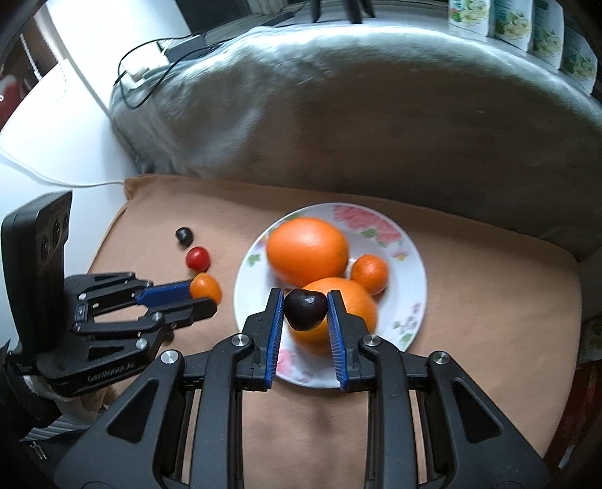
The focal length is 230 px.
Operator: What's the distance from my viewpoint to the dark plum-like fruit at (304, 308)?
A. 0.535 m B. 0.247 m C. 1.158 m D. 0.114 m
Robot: D. 0.114 m
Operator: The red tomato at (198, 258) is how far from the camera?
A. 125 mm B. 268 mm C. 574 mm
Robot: B. 268 mm
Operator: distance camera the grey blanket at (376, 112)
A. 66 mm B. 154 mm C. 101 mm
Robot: B. 154 mm
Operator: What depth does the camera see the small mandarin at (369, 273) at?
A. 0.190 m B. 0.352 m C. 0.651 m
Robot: A. 0.190 m
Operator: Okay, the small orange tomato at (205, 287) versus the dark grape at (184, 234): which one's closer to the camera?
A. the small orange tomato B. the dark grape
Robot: A. the small orange tomato
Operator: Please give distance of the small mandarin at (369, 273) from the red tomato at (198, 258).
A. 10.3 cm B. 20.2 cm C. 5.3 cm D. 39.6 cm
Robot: B. 20.2 cm
